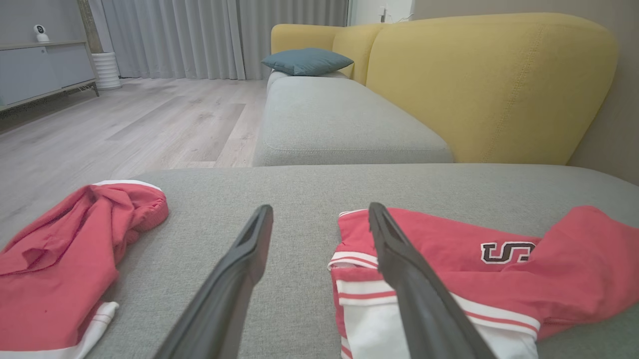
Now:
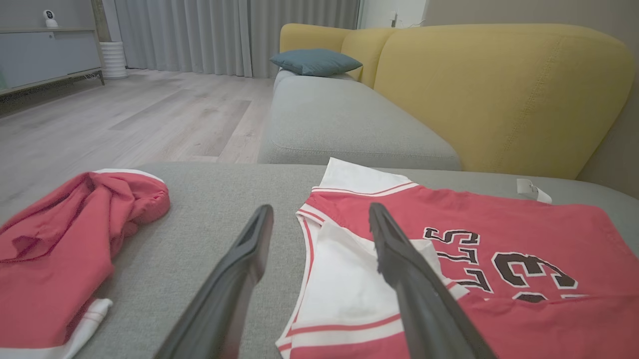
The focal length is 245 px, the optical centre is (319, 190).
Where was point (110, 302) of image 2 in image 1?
[116, 305]
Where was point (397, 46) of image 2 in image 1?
[386, 41]
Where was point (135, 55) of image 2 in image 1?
[128, 64]
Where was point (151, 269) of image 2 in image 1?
[153, 272]
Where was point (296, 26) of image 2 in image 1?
[286, 27]
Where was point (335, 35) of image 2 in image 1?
[325, 33]
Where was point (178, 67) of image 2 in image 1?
[171, 73]
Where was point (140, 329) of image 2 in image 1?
[146, 328]
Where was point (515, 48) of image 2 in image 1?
[499, 39]
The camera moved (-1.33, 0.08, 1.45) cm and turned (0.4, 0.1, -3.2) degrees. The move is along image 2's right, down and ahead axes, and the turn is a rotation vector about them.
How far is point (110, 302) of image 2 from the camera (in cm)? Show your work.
Same point in image 1: (116, 305)
Lens distortion: too large to triangulate
Estimated depth ~ 18.6 cm
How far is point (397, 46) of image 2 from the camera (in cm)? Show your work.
Same point in image 1: (386, 41)
Lens distortion: small
Corrected for the turn = (386, 41) rotated by (-0.4, -0.1, 3.2) degrees = (393, 47)
Disparity in x = 393 - 397 = -4 px, too small to triangulate
Estimated depth ~ 124.7 cm
